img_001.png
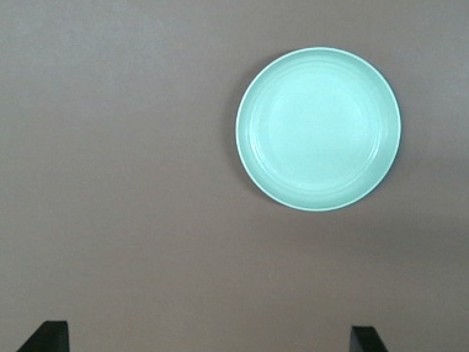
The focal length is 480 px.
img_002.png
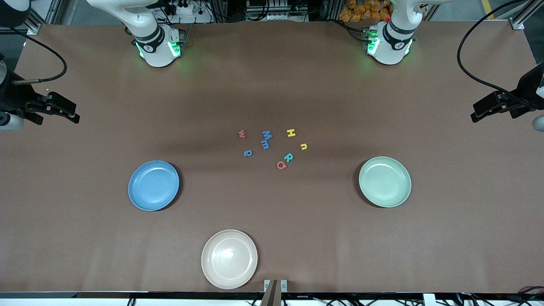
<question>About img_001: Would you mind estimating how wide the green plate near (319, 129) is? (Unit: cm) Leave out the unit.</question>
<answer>20.0</answer>
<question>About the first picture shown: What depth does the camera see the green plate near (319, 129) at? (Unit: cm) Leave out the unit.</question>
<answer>60.0</answer>
